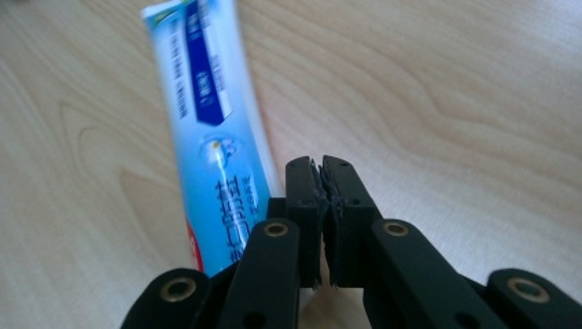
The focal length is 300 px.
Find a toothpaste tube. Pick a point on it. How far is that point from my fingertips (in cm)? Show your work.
Where the fingertips would meet: at (313, 187), depth ≈ 11.2 cm
Toothpaste tube: at (229, 180), depth ≈ 12.4 cm
Forward = object depth - fingertip depth = 12.4 - 11.2 = 1.2 cm
Right of the fingertips ≈ -3.4 cm
Down from the fingertips ≈ -0.2 cm
Distance = √(forward² + right² + down²) = √(1.2² + (-3.4)² + (-0.2)²) = 3.6 cm
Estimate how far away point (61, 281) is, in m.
0.136
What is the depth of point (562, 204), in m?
0.114
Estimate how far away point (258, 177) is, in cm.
12.2
